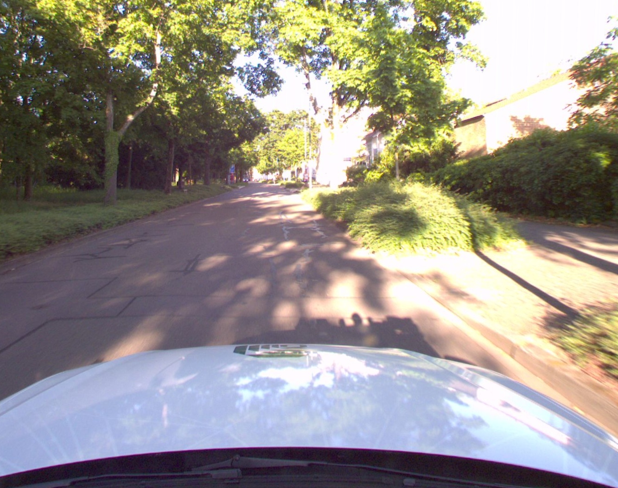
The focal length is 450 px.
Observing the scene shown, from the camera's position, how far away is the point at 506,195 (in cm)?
1433

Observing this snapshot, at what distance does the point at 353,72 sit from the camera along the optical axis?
1364 centimetres

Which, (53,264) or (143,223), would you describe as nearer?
(53,264)

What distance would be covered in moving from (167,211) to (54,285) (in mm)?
15324

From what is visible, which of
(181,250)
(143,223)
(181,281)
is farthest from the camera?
(143,223)

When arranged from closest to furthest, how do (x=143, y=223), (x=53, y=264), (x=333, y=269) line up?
(x=333, y=269)
(x=53, y=264)
(x=143, y=223)

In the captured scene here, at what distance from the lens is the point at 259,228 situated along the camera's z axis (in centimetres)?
1361

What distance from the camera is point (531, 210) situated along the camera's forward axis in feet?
45.4

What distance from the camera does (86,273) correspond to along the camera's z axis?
7.43 meters

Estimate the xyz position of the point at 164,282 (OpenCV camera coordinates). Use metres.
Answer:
(-2.18, 0.55, 6.70)

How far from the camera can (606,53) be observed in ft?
41.0

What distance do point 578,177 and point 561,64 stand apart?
29.9m

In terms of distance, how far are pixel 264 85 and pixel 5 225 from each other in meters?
23.4

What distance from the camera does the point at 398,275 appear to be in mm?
7320

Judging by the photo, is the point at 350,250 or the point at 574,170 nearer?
the point at 350,250

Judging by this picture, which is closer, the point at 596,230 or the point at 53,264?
the point at 53,264

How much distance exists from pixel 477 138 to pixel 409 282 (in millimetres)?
18724

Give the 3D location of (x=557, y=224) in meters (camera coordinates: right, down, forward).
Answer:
(5.98, -0.54, 11.67)

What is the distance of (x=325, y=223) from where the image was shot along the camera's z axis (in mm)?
15432

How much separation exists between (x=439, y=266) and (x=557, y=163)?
18.3ft

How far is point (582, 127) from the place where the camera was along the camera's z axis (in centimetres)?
1302

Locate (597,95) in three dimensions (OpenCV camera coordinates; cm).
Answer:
(803, -416, 1299)

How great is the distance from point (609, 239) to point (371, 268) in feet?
15.9
